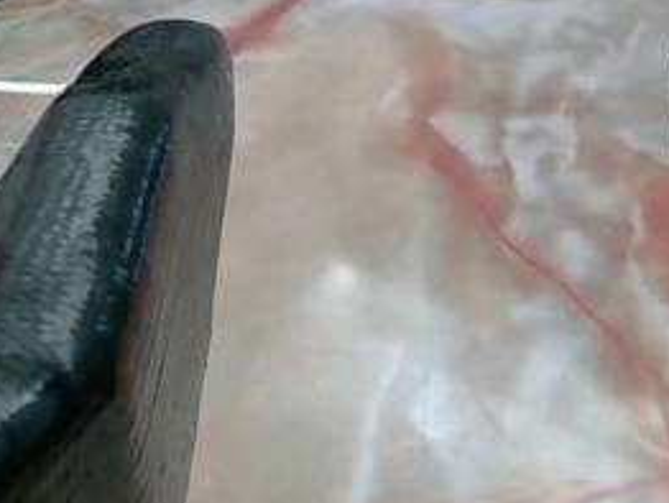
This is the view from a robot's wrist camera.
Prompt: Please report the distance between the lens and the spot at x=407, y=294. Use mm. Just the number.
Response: 281

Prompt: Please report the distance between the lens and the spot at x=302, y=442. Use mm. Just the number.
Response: 249

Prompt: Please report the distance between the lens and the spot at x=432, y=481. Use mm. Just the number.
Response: 236

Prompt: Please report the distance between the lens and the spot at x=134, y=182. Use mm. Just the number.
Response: 66

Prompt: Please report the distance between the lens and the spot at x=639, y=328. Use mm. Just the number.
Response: 262

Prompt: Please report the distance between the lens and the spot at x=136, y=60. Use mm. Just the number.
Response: 78

